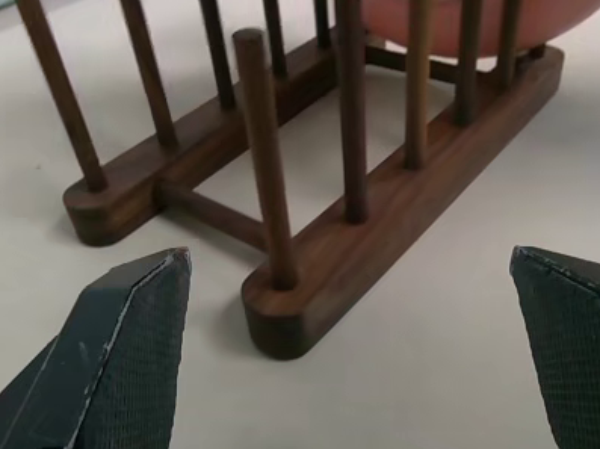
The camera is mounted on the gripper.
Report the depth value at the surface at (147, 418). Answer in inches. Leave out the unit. 3.1
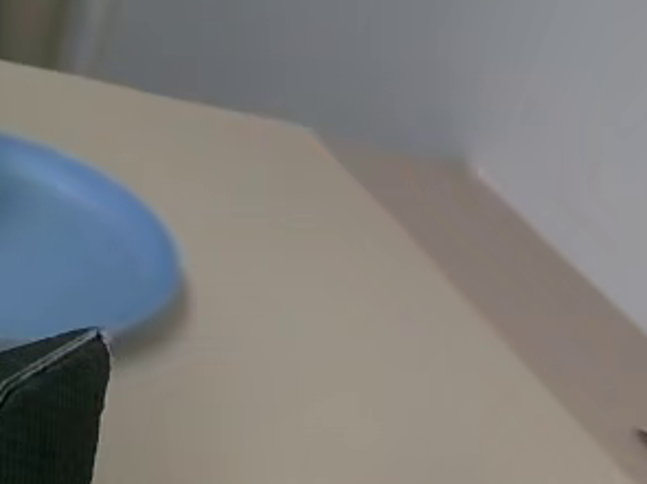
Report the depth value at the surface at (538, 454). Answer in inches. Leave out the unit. 18.9
